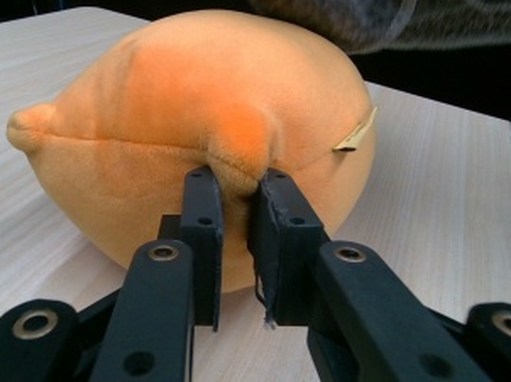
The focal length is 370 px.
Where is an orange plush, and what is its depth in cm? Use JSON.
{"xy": [224, 90], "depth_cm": 12.3}
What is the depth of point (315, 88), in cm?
13.3
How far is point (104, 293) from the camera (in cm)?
15.7
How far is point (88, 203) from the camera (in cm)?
13.1
